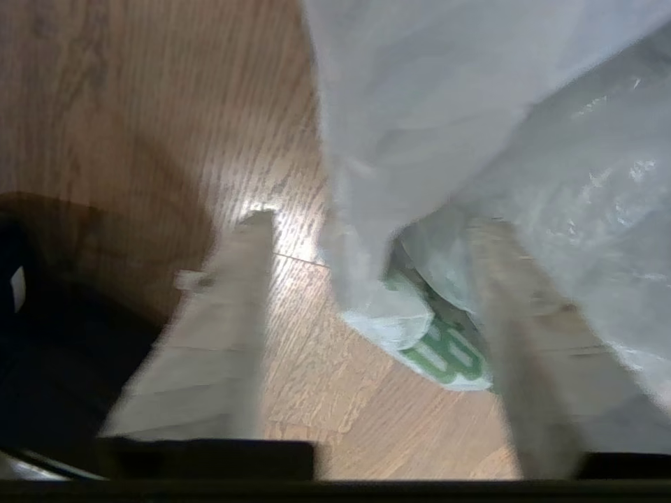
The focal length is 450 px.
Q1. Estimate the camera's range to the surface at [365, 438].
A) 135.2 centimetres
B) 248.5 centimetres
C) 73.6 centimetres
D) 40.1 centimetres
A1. C

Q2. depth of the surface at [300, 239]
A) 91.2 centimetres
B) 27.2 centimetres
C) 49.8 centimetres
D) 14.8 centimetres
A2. C

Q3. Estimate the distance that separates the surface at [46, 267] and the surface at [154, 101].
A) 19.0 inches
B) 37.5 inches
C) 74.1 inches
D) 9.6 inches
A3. D

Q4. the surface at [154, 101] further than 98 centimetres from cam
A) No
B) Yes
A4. A

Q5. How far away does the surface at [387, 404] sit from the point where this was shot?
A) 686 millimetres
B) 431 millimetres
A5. A

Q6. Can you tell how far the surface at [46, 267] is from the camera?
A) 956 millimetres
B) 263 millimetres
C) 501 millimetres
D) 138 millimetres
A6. C

